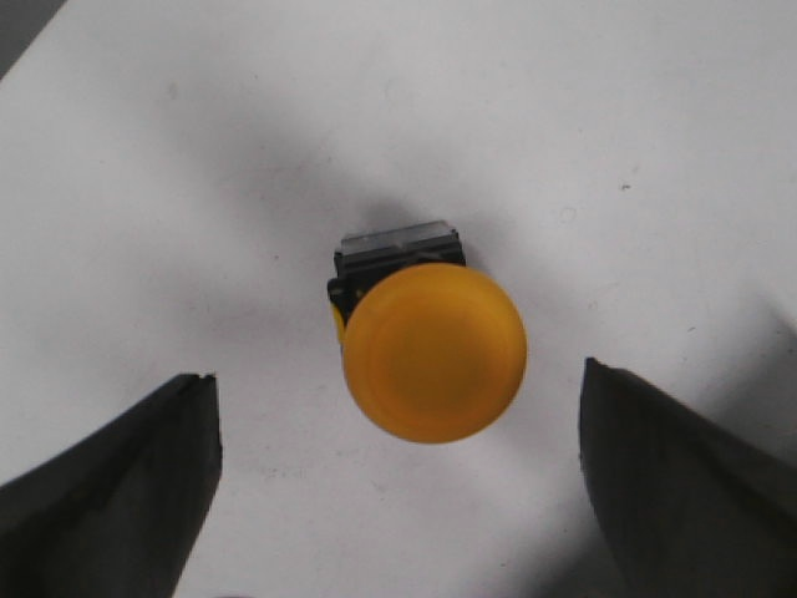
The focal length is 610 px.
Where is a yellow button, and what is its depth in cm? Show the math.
Pixel: (436, 336)
Edge pixels: (344, 352), (526, 352)
Apparent span = 526 − 344 = 182 px
True span ≈ 3.8 cm
Depth = focal length × true span ÷ apparent span = 610 × 3.8 ÷ 182 = 12.7 cm
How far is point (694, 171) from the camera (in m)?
0.201
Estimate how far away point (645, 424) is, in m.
0.095
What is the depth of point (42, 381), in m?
0.192
